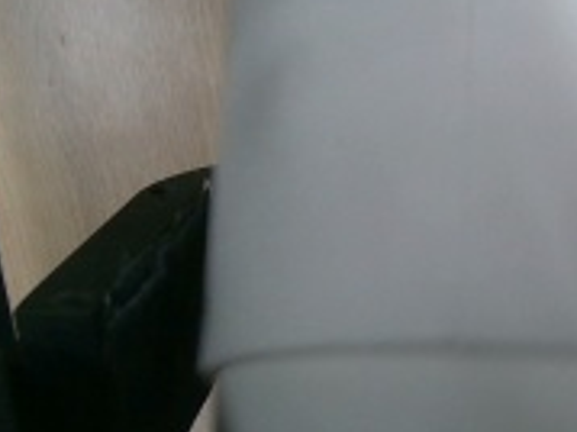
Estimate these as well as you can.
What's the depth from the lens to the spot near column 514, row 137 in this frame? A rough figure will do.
Looking through the camera, the spot near column 514, row 137 is about 2in away.
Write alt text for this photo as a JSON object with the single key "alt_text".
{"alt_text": "Blurry close-up of a pale grey object beside a dark angular part, with a light wood-grain surface behind"}
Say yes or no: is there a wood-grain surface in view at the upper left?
Yes
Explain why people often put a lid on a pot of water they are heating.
A lid traps heat and steam, so the water boils sooner.
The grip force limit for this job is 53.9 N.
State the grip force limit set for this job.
53.9 N
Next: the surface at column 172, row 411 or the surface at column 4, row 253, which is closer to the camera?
Between the surface at column 172, row 411 and the surface at column 4, row 253, the lens is nearest to the surface at column 172, row 411.
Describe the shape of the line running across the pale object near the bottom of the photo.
Nearly straight and horizontal
